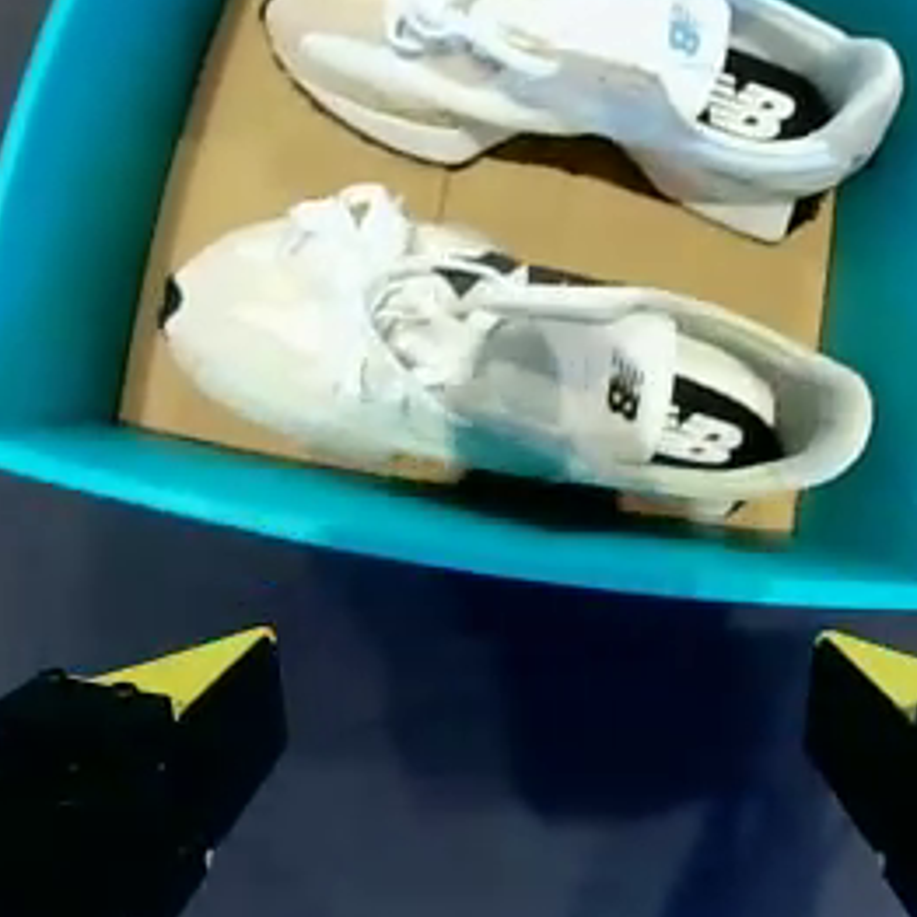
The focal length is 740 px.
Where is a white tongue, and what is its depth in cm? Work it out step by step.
Position in the image: (565, 383)
Edges: (484, 341), (671, 400)
Apparent size = √((671 − 484)² + (400 − 341)²) = 196 px
Real size ≈ 6.9 cm
Distance = focal length × real size ÷ apparent size = 740 × 6.9 ÷ 196 = 26.1 cm
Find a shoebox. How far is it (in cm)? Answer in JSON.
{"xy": [155, 138], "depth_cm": 30.5}
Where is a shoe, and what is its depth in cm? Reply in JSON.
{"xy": [442, 43], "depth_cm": 27.2}
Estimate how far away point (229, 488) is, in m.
0.23
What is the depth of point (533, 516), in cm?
29.3
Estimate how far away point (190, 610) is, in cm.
32.9
